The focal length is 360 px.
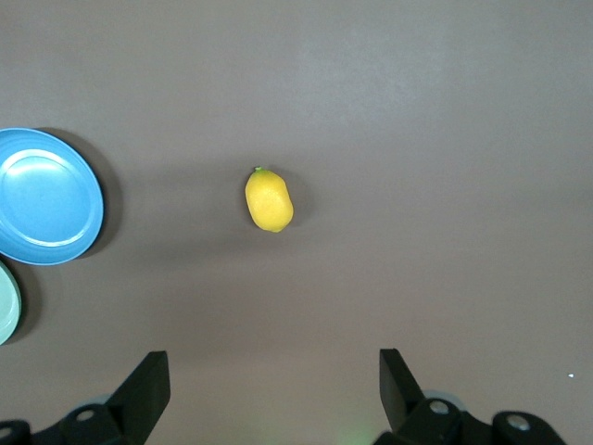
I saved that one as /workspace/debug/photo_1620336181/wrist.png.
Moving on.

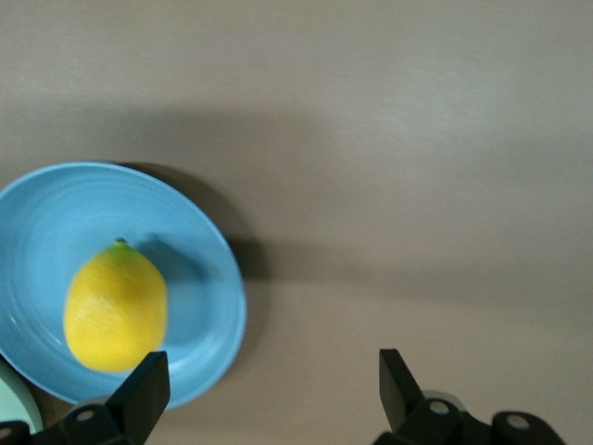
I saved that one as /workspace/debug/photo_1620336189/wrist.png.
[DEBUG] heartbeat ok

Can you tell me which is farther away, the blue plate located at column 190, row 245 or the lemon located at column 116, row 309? The farther one is the blue plate.
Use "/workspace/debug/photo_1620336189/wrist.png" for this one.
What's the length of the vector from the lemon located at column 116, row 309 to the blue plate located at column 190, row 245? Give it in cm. My estimate is 6.4 cm.
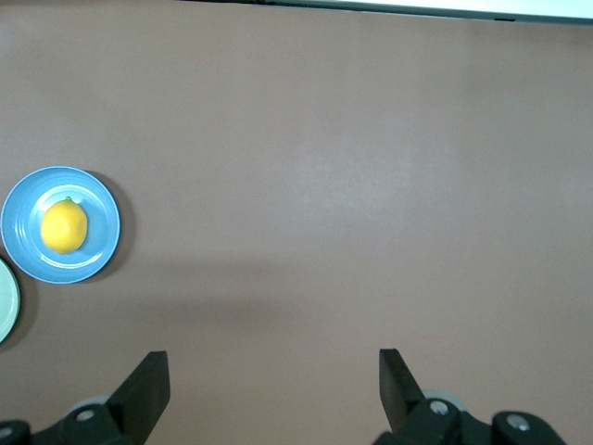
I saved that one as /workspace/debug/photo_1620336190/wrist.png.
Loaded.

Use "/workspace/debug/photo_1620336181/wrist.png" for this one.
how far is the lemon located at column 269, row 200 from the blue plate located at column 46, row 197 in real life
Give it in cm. Somewhere around 33.1 cm.
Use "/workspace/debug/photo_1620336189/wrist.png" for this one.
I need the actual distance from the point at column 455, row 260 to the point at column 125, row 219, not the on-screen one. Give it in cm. Close to 24.3 cm.
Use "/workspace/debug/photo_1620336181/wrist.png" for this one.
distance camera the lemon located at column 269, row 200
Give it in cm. The camera is 47.3 cm from the lemon located at column 269, row 200.
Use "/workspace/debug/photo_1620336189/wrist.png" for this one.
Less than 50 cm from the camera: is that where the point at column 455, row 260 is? Yes.
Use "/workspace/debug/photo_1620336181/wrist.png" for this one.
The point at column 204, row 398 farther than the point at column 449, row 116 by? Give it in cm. Roughly 13.0 cm.
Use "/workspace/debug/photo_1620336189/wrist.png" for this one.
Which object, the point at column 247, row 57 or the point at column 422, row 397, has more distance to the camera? The point at column 247, row 57, I'd say.
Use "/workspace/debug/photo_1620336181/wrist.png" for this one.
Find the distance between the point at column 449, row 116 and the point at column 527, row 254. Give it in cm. Estimated: 25.3 cm.
